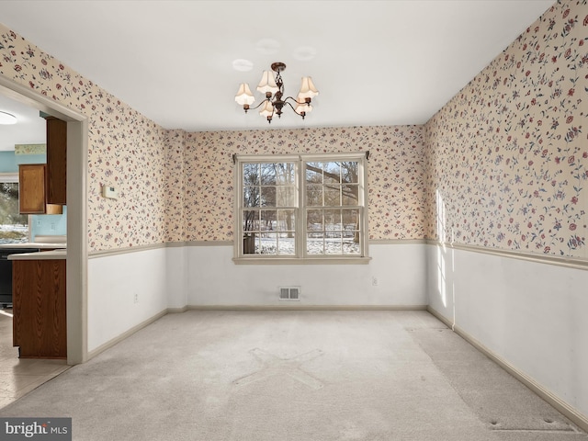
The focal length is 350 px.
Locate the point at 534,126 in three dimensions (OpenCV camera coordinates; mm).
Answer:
(1770, -694, 2553)

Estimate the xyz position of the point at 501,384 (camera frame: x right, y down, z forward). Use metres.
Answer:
(1.59, 1.26, 2.66)

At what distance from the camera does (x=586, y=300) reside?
2.06 m

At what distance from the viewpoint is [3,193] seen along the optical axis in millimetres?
6336

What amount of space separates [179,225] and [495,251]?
4.05 meters

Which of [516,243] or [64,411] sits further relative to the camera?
[516,243]

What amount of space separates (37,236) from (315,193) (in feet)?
16.4

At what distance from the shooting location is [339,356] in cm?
323

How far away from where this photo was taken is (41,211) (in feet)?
18.5

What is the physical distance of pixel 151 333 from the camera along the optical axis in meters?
4.08

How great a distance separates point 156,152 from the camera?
487 centimetres

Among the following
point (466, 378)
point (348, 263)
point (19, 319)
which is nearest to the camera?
point (466, 378)

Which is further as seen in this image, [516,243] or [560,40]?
[516,243]

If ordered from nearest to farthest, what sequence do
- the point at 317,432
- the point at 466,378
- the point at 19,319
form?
the point at 317,432 → the point at 466,378 → the point at 19,319

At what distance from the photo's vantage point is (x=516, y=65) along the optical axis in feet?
9.09

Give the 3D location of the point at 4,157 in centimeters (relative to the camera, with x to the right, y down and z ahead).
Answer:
(-527, -114, 630)

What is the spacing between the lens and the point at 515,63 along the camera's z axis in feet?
9.13

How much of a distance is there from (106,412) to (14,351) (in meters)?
1.99

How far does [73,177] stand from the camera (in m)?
3.26

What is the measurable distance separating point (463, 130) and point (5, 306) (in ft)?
23.0

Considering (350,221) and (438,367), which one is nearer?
(438,367)

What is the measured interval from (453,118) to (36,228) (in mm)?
6876

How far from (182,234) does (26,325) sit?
2.21 m
